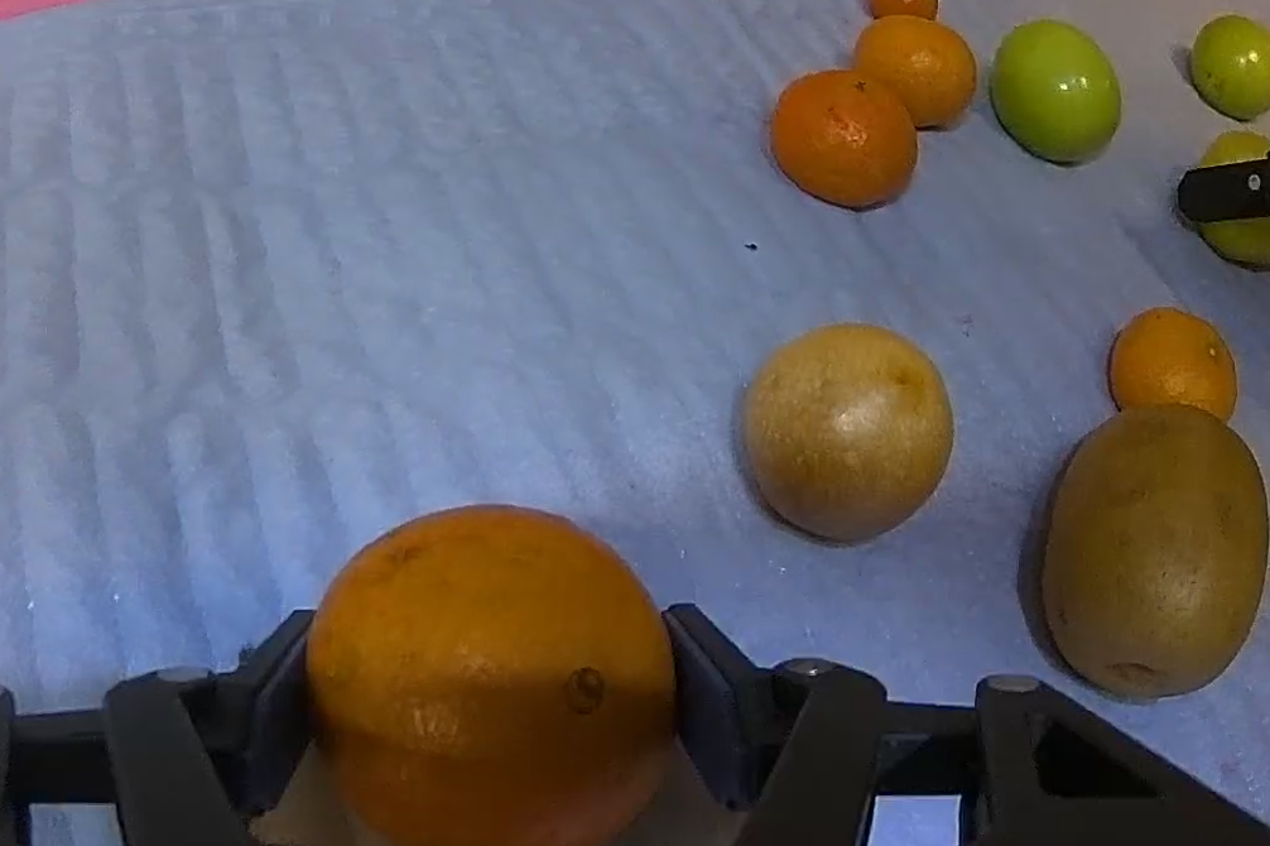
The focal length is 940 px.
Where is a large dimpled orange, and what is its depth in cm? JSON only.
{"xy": [491, 688], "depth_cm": 11.1}
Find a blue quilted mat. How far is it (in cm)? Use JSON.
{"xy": [112, 303], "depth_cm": 20.0}
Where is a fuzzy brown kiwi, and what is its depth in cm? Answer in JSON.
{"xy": [1154, 549], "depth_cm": 15.1}
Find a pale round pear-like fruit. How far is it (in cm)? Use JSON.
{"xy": [847, 432], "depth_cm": 16.7}
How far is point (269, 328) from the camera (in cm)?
20.3
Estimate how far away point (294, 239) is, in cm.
21.7
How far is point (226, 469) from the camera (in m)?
0.18
